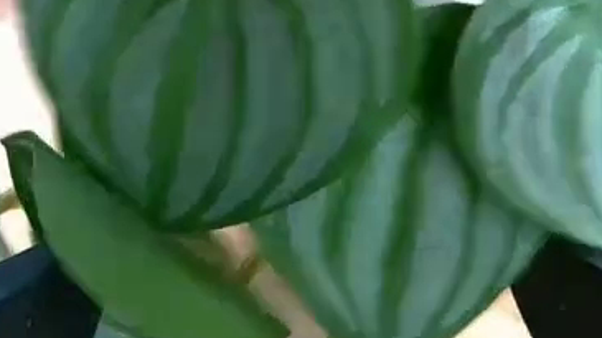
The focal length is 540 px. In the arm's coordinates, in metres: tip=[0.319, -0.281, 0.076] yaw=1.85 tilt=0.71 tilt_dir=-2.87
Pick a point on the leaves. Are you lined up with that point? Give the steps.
Leaves: at (228, 60)
Spot straight below the gripper: (324, 248)
Offset right in the picture ~ -0.016 m
Offset up in the picture ~ 0.014 m
Picture right, in the arm's axes = (cos(yaw), sin(yaw)) = (cos(1.85), sin(1.85)) = (-0.276, 0.961)
Picture up, in the arm's axes = (-sin(yaw), cos(yaw)) = (-0.961, -0.276)
Move = offset right * picture right + offset up * picture up = -0.016 * (-0.276, 0.961) + 0.014 * (-0.961, -0.276) = (-0.009, -0.019) m
Target = tip + move = (0.319, -0.281) + (-0.009, -0.019) = (0.310, -0.300) m
Distance to move = sqrt((-0.009)**2 + (-0.019)**2) = 0.021 m
Lined up (within 0.02 m)? 0.021 >= 0.02, so no
